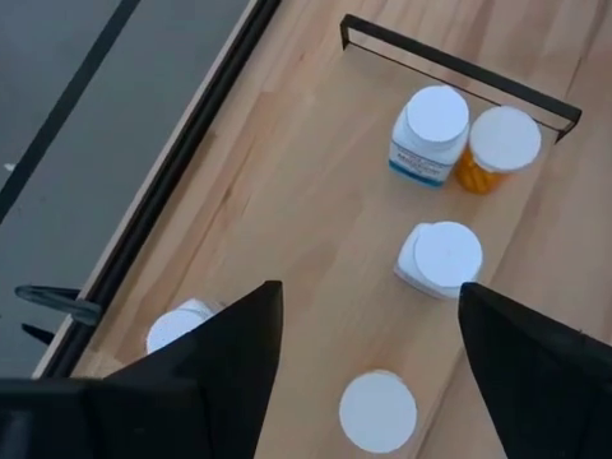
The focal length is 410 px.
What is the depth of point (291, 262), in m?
0.330
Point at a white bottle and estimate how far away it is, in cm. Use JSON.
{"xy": [430, 133], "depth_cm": 25.5}
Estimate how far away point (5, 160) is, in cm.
147.3
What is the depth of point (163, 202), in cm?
50.0
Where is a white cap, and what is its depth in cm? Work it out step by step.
Position in the image: (506, 135)
Edges: (469, 138), (541, 138)
Apparent span = 541 - 469 = 72 px
True span ≈ 4.6 cm
Distance = focal length · true span / apparent span = 410 · 4.6 / 72 = 26.2 cm
